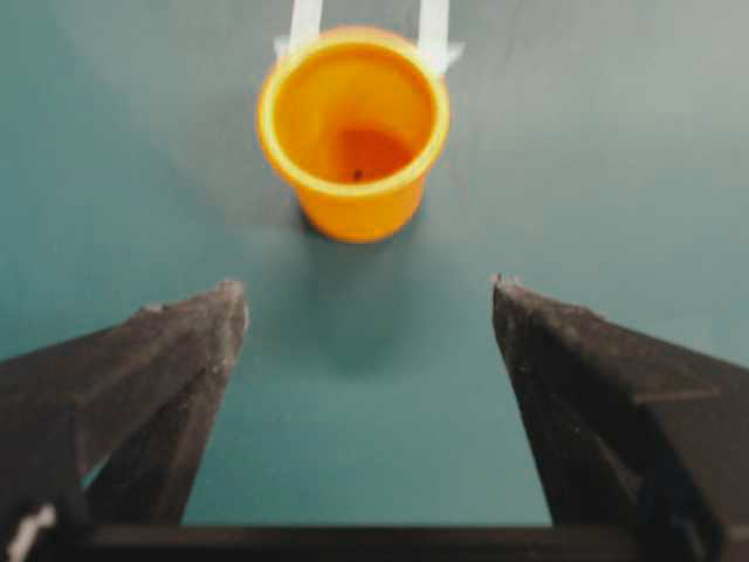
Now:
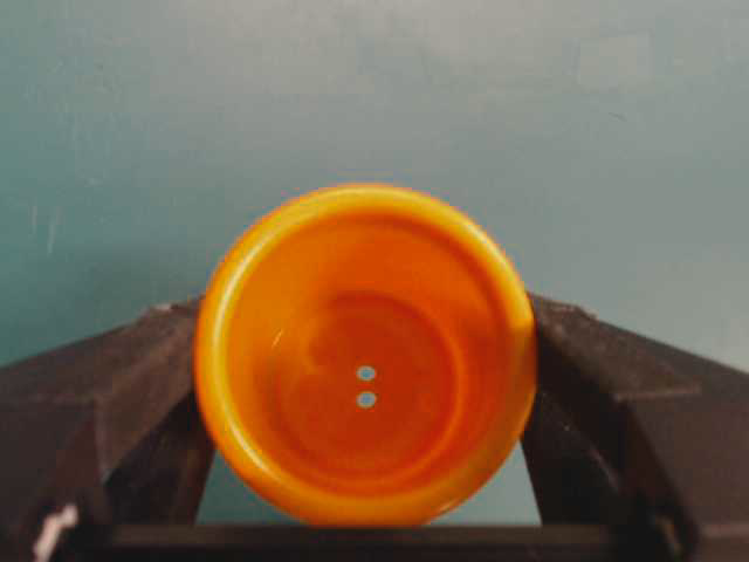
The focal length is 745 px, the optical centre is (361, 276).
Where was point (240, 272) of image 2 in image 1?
moved
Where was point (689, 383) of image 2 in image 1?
on the gripper
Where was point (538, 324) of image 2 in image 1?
on the gripper
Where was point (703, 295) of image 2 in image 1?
out of view
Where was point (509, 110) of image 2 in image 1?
hidden
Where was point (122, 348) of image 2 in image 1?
on the gripper
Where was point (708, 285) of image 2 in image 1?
out of view
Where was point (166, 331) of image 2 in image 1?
on the gripper
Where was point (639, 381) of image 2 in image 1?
on the gripper
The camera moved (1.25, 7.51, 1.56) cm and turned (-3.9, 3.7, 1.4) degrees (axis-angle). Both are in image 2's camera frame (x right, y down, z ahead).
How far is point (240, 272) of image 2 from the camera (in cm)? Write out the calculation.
Same point in image 1: it moved, so can't triangulate
Depth by eye ≈ 12.1 cm
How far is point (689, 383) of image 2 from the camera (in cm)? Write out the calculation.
Same point in image 1: it moves with the camera, so can't triangulate
Depth by eye ≈ 8.9 cm
